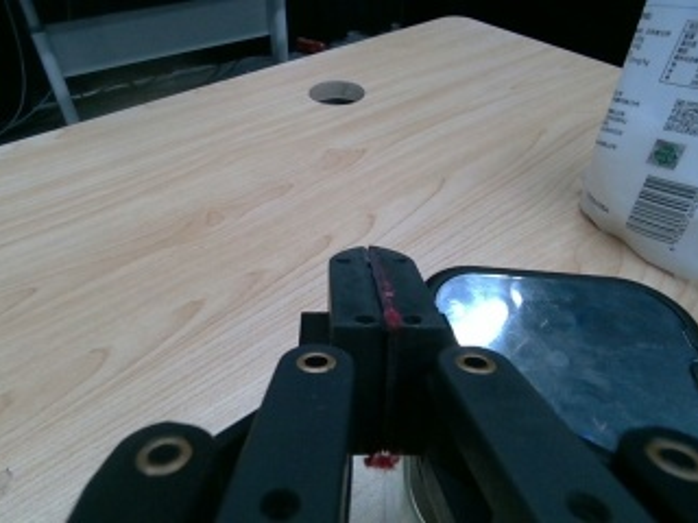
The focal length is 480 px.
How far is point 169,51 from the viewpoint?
145.7 centimetres

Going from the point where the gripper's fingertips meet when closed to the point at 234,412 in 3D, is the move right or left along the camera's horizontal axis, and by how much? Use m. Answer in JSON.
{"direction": "left", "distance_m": 0.051}

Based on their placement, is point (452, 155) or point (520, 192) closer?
point (520, 192)

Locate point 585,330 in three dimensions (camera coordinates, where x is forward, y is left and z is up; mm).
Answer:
(126, -61, -18)

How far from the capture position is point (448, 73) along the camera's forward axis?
45.4 cm

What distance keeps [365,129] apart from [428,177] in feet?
0.252

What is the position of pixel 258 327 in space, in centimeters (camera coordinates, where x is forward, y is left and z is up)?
(23.0, 4.5, -3.3)

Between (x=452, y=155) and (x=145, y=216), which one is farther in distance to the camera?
(x=452, y=155)

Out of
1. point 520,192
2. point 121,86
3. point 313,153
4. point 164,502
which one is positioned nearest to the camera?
point 164,502

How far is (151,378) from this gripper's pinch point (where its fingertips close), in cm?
13.8

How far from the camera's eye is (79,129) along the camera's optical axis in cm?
36.2

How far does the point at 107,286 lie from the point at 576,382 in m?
0.229

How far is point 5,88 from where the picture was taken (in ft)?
4.622

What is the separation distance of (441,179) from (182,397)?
8.53 inches

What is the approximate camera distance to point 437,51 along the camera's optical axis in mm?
492

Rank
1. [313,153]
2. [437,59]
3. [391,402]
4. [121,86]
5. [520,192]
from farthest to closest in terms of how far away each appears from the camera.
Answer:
[121,86]
[437,59]
[313,153]
[520,192]
[391,402]

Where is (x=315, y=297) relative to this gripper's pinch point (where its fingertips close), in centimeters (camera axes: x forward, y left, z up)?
(13.2, 2.1, -1.1)

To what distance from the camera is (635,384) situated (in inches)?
4.50

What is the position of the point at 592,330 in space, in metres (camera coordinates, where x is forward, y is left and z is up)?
(0.126, -0.063, -0.018)

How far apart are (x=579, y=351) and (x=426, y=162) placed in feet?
0.789

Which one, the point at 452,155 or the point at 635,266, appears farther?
the point at 452,155

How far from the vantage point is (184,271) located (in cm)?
25.6

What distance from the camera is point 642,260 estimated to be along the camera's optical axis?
0.900 ft

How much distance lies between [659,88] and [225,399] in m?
0.252

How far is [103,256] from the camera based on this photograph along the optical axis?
26.2cm

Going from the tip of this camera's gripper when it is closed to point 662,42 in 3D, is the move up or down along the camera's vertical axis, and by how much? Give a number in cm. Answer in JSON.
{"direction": "up", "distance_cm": 11.2}

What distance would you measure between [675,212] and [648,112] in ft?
0.173
